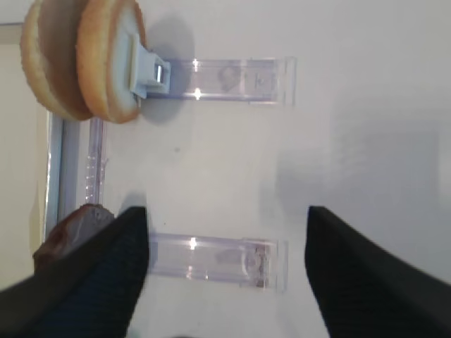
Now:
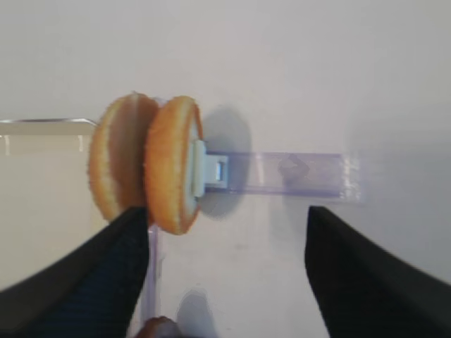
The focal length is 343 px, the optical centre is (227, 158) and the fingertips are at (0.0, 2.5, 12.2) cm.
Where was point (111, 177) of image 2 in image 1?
[40, 52]
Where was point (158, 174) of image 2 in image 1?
[86, 51]
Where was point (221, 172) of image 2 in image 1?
[162, 76]
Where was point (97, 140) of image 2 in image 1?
[29, 18]
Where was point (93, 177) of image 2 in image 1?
[24, 54]
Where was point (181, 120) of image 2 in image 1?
[112, 2]
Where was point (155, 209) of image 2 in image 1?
[84, 87]
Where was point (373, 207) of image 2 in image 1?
[302, 110]
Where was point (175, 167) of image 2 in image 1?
[102, 44]
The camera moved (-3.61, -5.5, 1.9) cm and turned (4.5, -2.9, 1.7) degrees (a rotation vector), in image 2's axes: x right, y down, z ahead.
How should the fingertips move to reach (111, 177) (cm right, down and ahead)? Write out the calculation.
In image 1: (40, 52)
Lens distortion: small
With the camera's turn undone = (40, 52) rotated by (-4.5, 2.9, -1.7) degrees = (63, 88)
Parallax in y = 88 − 177 = -89 px
Pixels from centre = 88 − 158 = -70 px
Depth = (focal length × move down − pixels from centre × move ahead) ÷ parallax = (343 × (-5.5) − (-70) × 1.9) ÷ (-89) = (-1886.5 − (-133)) ÷ (-89) = -1753.5 ÷ (-89) = 19.7 cm
Right of the camera = (x − centre x) × depth ÷ focal length = (111 − 227) × 19.7 ÷ 343 = -6.7 cm
Down from the camera = (y − centre y) × depth ÷ focal length = (177 − 158) × 19.7 ÷ 343 = 1.1 cm
Offset = (right, down, depth) − fingertips = (-6.7, 1.1, 19.7) − (0.0, 2.5, 12.2) = (-6.7, -1.4, 7.5) cm
Between the fingers? no
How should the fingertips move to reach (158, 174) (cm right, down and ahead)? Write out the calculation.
In image 1: (86, 51)
Lens distortion: small
With the camera's turn undone = (86, 51) rotated by (-4.5, 2.9, -1.7) degrees = (106, 85)
Parallax in y = 85 − 174 = -89 px
Pixels from centre = 85 − 158 = -73 px
Depth = (focal length × move down − pixels from centre × move ahead) ÷ parallax = (343 × (-5.5) − (-73) × 1.9) ÷ (-89) = (-1886.5 − (-138.7)) ÷ (-89) = -1747.8 ÷ (-89) = 19.6 cm
Right of the camera = (x − centre x) × depth ÷ focal length = (158 − 227) × 19.6 ÷ 343 = -3.9 cm
Down from the camera = (y − centre y) × depth ÷ focal length = (174 − 158) × 19.6 ÷ 343 = 0.9 cm
Offset = (right, down, depth) − fingertips = (-3.9, 0.9, 19.6) − (0.0, 2.5, 12.2) = (-3.9, -1.6, 7.4) cm
Between the fingers? no
